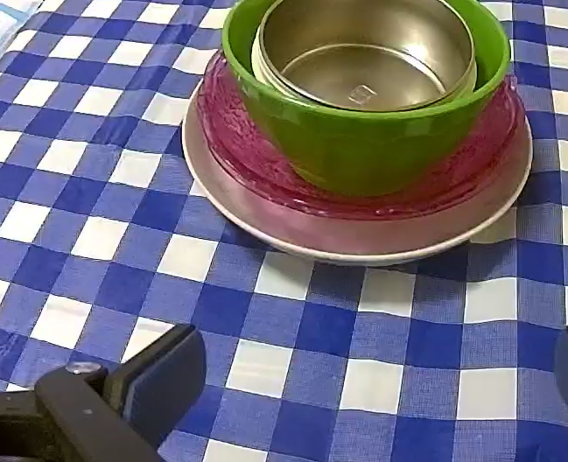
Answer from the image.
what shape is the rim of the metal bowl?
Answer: Round
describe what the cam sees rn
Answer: A stack of nested dishes, with a metal bowl inside a green bowl on a pink dish and a pale plate, sits on a checkered cloth with part of a dark gripper in the foreground.
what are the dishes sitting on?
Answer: A blue and white checkered tablecloth
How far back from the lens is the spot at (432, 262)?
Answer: About 352 mm.
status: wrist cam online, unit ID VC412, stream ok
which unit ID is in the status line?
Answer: VC412
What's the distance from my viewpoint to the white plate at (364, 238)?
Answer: The depth is 320 mm.
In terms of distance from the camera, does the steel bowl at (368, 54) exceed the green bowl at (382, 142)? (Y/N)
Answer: Y
